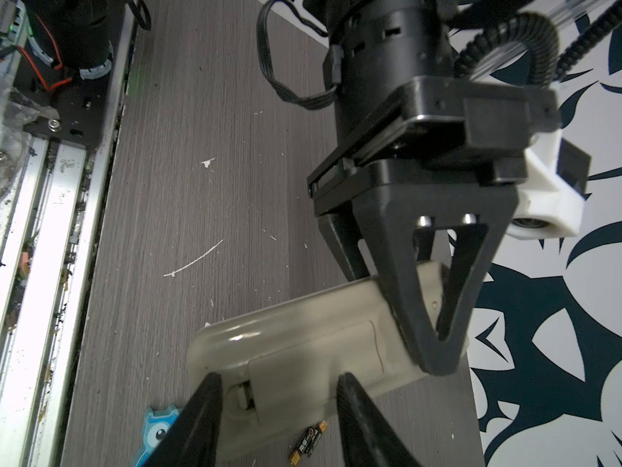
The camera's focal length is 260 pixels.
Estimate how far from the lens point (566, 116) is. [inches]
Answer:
About 23.3 inches.
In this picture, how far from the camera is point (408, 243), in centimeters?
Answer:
About 10.6 centimeters.
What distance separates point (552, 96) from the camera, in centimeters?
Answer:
About 10.2 centimeters.
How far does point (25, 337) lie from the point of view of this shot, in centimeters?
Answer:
About 18.9 centimeters.
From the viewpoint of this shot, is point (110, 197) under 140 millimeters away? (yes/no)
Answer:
No.
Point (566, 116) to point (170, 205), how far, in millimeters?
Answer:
About 761 millimeters.
